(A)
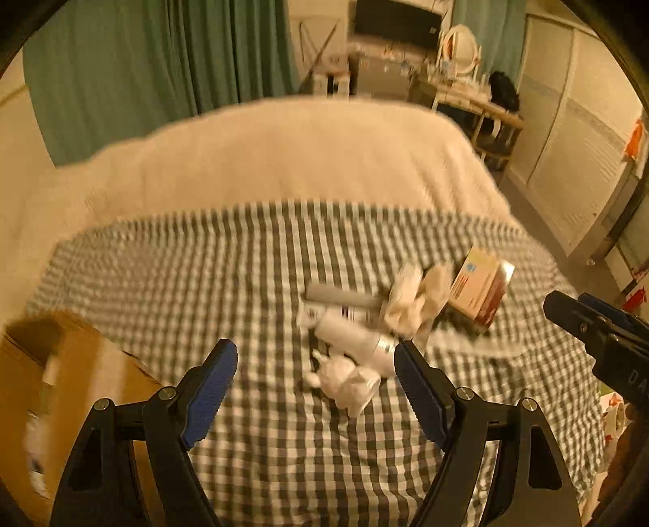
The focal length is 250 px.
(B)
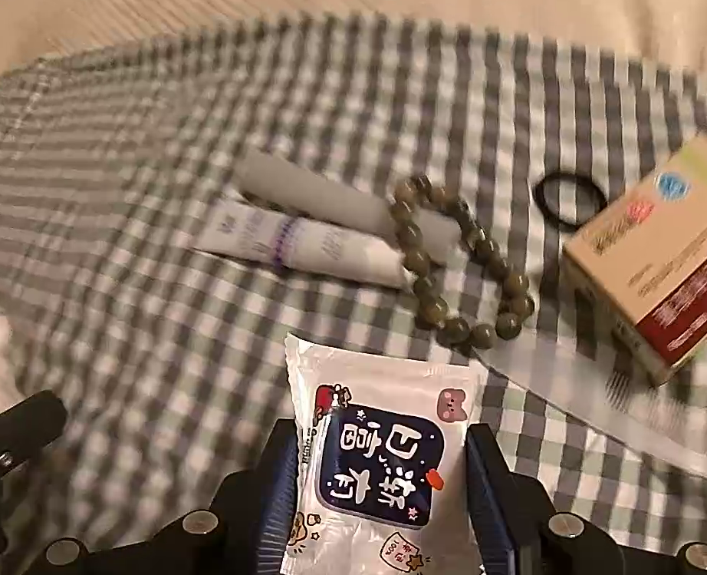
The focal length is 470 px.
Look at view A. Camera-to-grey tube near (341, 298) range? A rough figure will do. 278 mm
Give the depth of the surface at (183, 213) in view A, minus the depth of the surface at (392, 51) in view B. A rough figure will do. 84 mm
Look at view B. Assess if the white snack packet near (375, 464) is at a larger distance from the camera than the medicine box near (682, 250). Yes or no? No
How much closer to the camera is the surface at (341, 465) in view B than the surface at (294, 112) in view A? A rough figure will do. 319 mm
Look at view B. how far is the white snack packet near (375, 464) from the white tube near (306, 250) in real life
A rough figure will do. 124 mm
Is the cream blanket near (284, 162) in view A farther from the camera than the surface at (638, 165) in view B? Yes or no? Yes
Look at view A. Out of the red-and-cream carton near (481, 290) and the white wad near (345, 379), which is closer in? The white wad
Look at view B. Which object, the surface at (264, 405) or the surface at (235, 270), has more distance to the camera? The surface at (235, 270)
